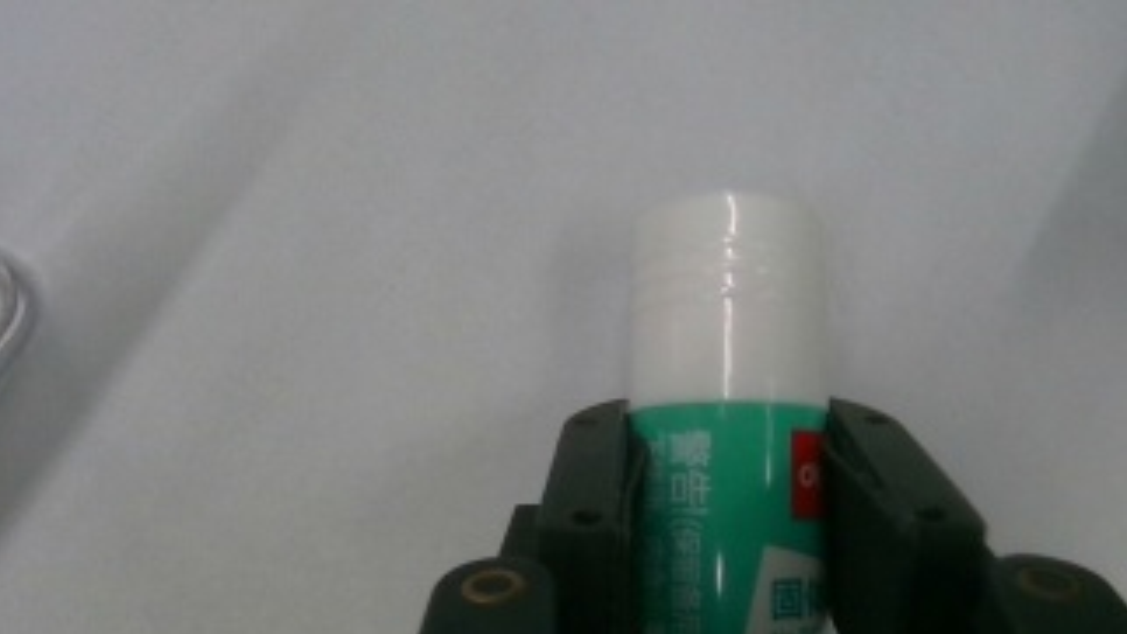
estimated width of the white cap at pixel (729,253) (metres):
0.02
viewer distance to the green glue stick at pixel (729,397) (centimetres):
8
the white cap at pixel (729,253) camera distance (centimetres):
8
